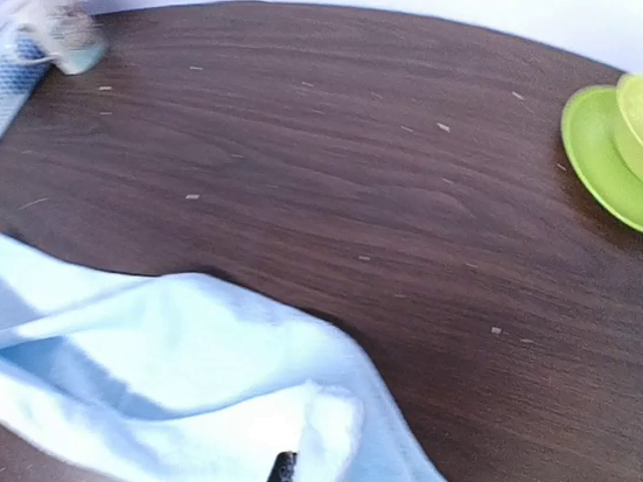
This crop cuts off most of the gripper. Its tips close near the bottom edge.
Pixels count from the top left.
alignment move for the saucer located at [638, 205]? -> Right 0.272 m and up 0.030 m
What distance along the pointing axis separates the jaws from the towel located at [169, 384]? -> About 0.149 m
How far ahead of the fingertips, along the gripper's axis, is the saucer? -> About 0.171 m
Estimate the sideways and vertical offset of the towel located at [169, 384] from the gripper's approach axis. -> Left 0.097 m and down 0.109 m
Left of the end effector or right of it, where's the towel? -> Left
